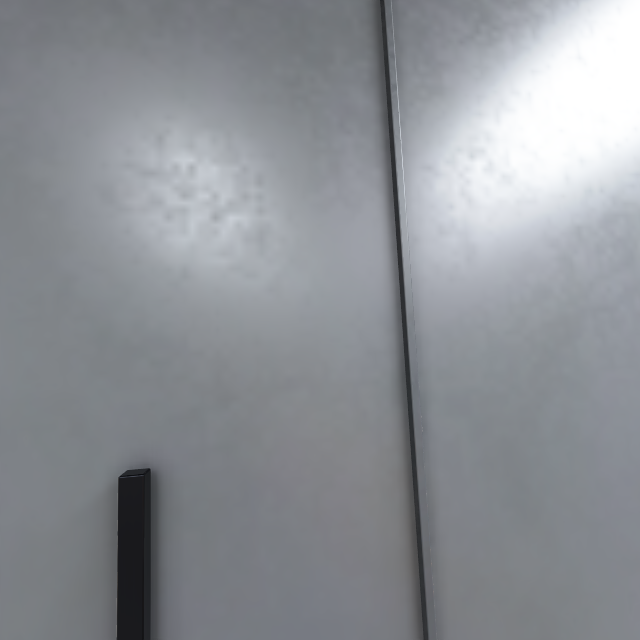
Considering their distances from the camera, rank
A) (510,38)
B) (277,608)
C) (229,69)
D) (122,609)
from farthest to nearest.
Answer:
(510,38) → (229,69) → (277,608) → (122,609)

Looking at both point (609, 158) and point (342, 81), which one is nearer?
point (342, 81)

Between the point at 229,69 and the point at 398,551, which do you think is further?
the point at 229,69

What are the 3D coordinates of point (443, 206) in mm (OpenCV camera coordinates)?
(236, -217, 631)

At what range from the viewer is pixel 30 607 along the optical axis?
48.1cm

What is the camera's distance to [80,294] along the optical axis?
53.1 centimetres

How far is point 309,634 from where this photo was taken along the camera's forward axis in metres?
0.53

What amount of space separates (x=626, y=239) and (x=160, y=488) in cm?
99.2

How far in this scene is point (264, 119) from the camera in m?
0.60

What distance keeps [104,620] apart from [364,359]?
55.6cm

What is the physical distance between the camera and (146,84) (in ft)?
1.90

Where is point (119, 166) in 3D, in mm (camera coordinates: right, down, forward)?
(-338, -259, 558)

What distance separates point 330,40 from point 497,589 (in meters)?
1.04

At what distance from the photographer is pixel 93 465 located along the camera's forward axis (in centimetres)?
51.0

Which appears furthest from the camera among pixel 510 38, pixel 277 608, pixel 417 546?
pixel 510 38

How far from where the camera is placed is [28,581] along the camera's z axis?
0.48m

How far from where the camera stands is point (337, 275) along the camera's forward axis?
590 millimetres

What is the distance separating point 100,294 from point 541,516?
855mm

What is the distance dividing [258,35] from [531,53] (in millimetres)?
563

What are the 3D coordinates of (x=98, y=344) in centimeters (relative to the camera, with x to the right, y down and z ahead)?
(-35.3, 3.9, 52.7)

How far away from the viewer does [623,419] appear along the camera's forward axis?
2.095ft

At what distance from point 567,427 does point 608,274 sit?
318mm

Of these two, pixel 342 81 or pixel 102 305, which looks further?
pixel 342 81
